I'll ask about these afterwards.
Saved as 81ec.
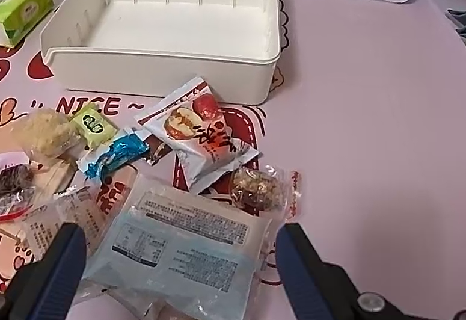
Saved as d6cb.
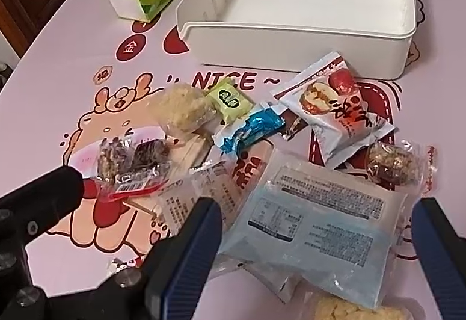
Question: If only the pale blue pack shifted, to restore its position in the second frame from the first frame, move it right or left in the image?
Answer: right

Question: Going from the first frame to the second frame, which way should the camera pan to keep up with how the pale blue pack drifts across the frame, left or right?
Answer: right

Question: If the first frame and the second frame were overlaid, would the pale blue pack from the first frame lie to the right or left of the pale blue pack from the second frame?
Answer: left

